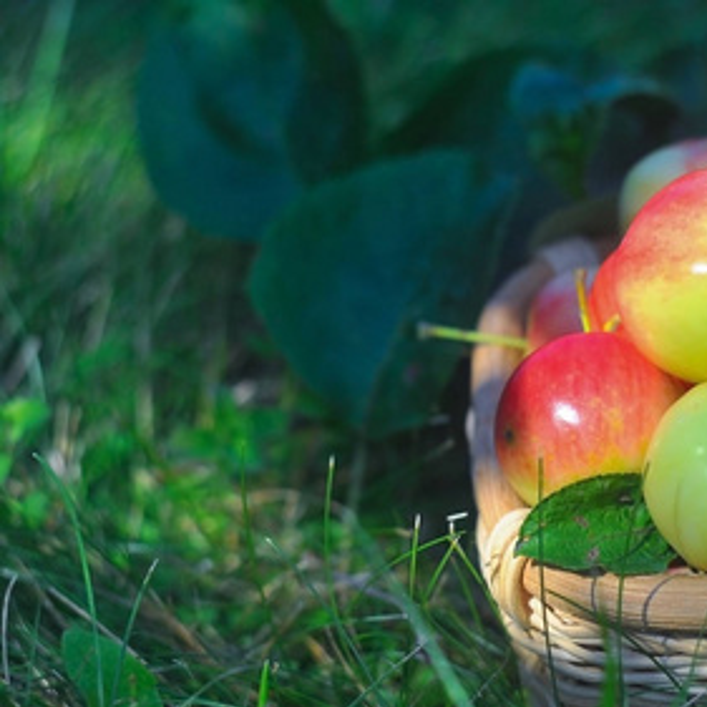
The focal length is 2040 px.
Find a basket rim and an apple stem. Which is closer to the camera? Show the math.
Basket rim: at (645, 590), depth ~ 50.0 cm
Apple stem: at (471, 335), depth ~ 62.4 cm
Comparison: 50.0 < 62.4
Closer to the camera: basket rim
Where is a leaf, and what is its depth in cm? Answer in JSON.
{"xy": [381, 283], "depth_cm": 71.6}
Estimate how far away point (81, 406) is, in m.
0.694
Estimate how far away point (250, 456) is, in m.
0.710
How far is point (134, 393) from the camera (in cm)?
72.6
